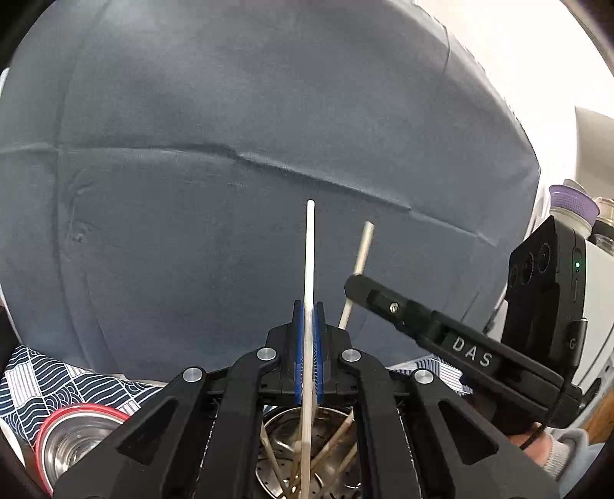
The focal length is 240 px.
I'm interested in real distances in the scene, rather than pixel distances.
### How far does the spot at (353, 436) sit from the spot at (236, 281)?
Approx. 184 mm

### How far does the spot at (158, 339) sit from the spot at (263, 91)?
Approx. 286 mm

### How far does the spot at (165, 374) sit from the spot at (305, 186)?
Approx. 303 mm

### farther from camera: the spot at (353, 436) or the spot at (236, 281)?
The spot at (236, 281)

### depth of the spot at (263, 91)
Approx. 168 mm

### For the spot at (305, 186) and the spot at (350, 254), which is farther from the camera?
The spot at (350, 254)

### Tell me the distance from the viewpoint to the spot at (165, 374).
Approx. 252 mm

